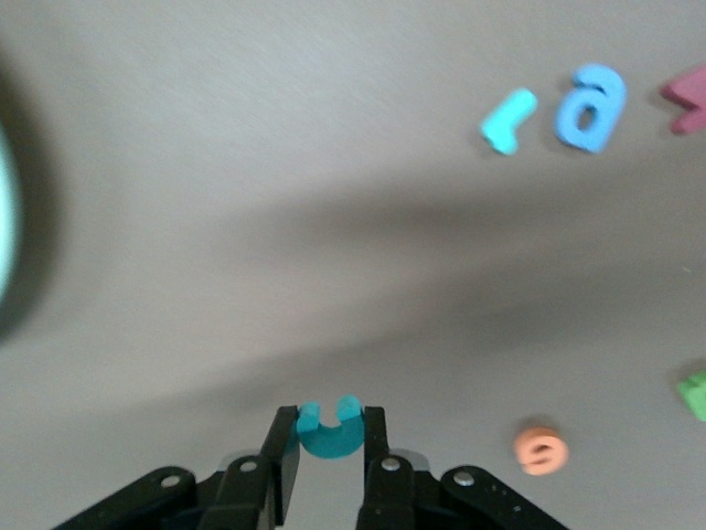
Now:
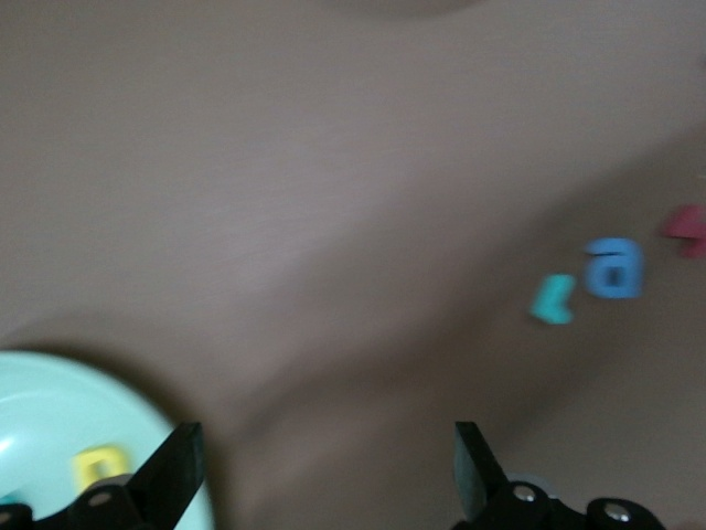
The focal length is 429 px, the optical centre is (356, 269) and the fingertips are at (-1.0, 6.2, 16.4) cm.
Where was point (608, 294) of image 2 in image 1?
[568, 137]
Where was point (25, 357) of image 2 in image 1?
out of view
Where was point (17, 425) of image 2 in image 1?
out of view
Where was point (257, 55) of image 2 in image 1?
out of view
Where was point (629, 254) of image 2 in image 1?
[613, 96]
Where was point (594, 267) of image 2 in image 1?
[570, 100]
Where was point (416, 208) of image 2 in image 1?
out of view
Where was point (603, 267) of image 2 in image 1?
[580, 103]
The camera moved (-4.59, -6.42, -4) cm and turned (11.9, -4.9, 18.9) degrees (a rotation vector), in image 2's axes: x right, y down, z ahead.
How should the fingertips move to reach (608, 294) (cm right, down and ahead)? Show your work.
Same point in image 1: (568, 137)
Lens distortion: small
Corrected for the turn = (568, 137) rotated by (-11.9, 4.9, -18.9) degrees = (561, 160)
Disparity in y = 160 - 294 = -134 px
Pixels from centre = 160 - 269 = -109 px
Depth = (focal length * move down - pixels from centre * move ahead) / disparity = (429 * (-6.42) - (-109) * (-4)) / (-134) = (-2754.18 - 436) / (-134) = -3190.18 / (-134) = 23.8 cm
Right of the camera = (x - centre x) * depth / focal length = (608 - 356) * 23.8 / 429 = 14.0 cm
Down from the camera = (y - centre y) * depth / focal length = (294 - 269) * 23.8 / 429 = 1.4 cm
Offset = (right, down, depth) - fingertips = (14.0, 1.4, 23.8) - (-1.0, 6.2, 16.4) = (15.0, -4.8, 7.4) cm
Is that point where the fingertips would close? no
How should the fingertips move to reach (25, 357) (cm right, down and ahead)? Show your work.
Same point in image 1: out of view, so can't triangulate
Estimated depth ~ 21.1 cm
Right of the camera ~ -16.5 cm
Down from the camera ~ 4.3 cm
Offset = (right, down, depth) - fingertips = (-16.5, 4.3, 21.1) - (-1.0, 6.2, 16.4) = (-15.5, -1.9, 4.7) cm
Is that point where the fingertips would close? no
